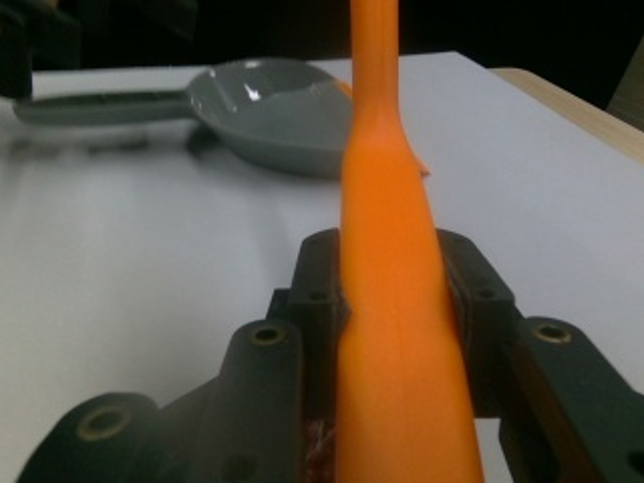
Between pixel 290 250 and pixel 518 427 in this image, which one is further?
pixel 290 250

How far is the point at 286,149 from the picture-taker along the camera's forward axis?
27.7 centimetres

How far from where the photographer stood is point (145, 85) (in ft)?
1.365

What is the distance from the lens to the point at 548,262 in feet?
0.756

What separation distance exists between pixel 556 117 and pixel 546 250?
203mm

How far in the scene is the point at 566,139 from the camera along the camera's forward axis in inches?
13.62

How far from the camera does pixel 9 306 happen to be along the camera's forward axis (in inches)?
8.04

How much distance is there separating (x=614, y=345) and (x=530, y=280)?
0.048 m

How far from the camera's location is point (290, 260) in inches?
9.05

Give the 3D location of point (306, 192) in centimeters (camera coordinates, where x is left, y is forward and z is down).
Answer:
(0.9, 28.2, -3.2)

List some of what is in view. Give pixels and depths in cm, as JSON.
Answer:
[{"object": "brush", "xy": [393, 333], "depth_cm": 7.7}]

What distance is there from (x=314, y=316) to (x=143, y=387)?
0.123 meters

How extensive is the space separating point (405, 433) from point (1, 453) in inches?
6.11

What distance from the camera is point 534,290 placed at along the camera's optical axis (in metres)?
0.213

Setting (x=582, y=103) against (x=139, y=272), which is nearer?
(x=139, y=272)

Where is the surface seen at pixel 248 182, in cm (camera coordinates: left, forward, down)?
(4.8, 28.9, -3.9)

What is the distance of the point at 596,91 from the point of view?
109.6cm

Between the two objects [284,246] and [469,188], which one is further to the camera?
[469,188]
